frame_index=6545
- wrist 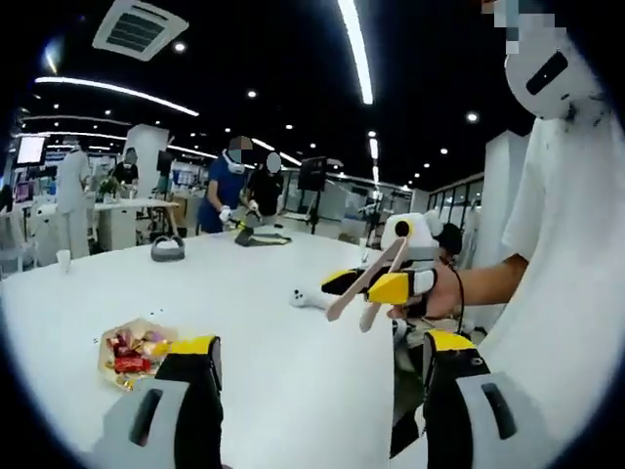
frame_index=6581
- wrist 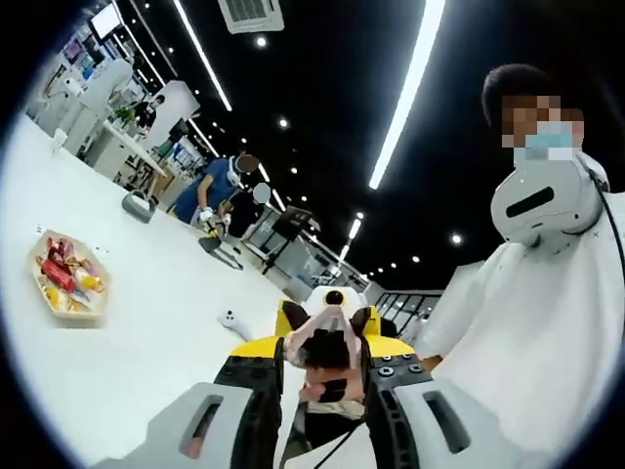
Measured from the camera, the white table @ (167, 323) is 35.2 cm away.
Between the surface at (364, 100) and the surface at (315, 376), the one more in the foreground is the surface at (315, 376).
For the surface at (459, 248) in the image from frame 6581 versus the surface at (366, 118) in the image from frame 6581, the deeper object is the surface at (459, 248) in the image from frame 6581.
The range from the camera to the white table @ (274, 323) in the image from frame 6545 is 52.5 cm.
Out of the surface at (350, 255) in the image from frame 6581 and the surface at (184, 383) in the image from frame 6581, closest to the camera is the surface at (184, 383) in the image from frame 6581.
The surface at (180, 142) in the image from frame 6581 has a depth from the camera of 412.2 cm.
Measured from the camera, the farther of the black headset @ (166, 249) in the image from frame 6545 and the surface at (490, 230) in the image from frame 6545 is the surface at (490, 230) in the image from frame 6545.
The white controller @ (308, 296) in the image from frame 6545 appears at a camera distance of 65.4 cm.
